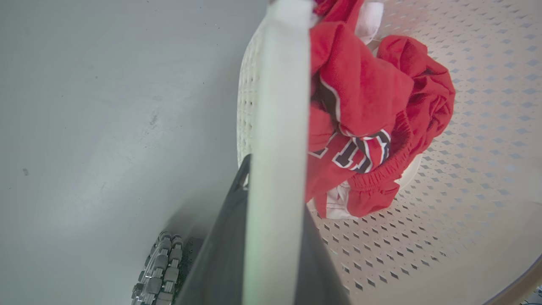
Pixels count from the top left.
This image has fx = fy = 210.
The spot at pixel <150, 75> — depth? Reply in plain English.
The z-distance from the camera to the spot at pixel <150, 75> is 28.8 cm.
